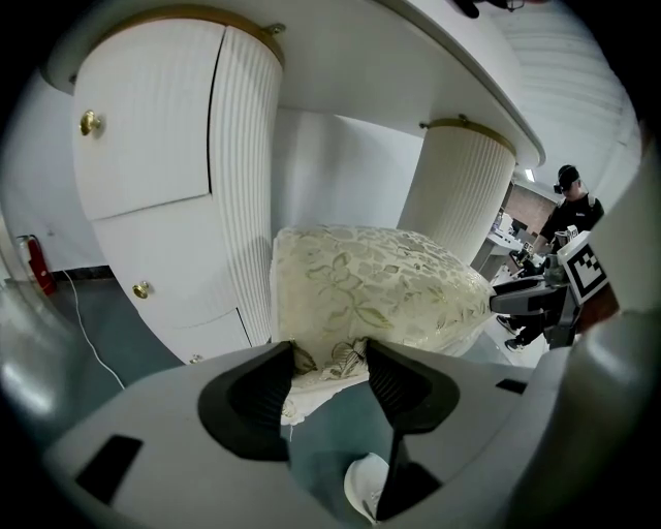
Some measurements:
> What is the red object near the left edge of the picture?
It is a fire extinguisher.
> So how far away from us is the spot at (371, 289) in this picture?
~11.3 centimeters.
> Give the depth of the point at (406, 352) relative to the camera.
~7.2 centimeters.
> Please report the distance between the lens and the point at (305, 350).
~9.0 centimeters.
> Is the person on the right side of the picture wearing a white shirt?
No, the person is wearing a black top.
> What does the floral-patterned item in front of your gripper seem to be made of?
Patterned fabric
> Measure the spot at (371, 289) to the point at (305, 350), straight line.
~6.3 centimeters.
